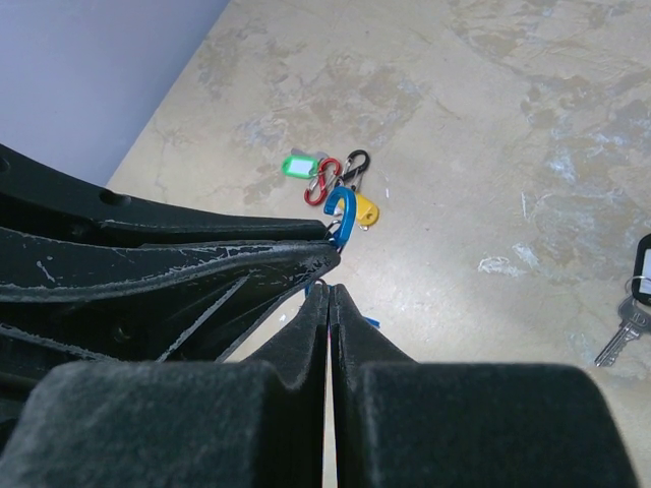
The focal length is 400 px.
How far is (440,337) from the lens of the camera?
0.302 meters

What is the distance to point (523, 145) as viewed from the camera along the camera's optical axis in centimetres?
31.3

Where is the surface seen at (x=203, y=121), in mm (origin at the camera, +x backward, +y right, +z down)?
(-532, -172, -171)

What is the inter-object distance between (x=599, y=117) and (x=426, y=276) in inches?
6.80

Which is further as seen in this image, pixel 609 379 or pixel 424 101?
pixel 424 101

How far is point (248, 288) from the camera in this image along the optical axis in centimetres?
15.0

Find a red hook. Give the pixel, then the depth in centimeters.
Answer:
(323, 181), 39.8 centimeters

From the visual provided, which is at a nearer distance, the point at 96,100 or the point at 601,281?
the point at 601,281

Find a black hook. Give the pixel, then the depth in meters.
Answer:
[355, 165], 0.386 meters

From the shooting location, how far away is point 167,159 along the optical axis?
0.550m

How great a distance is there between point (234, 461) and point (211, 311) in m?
0.120

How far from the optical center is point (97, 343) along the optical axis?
0.124 m

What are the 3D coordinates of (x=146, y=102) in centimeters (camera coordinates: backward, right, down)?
(-62.0, -29.0, -23.1)

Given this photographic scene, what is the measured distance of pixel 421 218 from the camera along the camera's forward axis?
33.8cm

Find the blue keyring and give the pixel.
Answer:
(347, 216)

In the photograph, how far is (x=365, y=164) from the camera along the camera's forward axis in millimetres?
379

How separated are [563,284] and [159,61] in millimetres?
619

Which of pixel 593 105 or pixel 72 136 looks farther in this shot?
pixel 72 136

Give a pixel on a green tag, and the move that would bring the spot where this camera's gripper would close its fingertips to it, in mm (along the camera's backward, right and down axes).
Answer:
(297, 165), offset (-271, -35, -104)

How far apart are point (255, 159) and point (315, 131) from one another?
0.081 metres

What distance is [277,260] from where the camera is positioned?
0.144m
